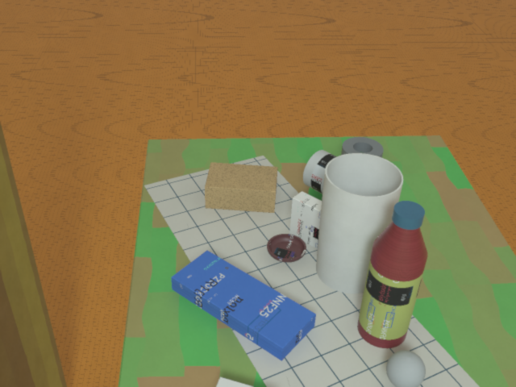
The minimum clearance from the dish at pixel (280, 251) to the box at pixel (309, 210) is 0.7 cm.
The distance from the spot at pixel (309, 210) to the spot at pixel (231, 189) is 12.4 cm.
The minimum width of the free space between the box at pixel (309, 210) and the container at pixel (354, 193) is 0.9 cm.
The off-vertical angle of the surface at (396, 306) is 0 degrees.
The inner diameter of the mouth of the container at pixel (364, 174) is 8.4 cm.
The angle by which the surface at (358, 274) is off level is 88 degrees.
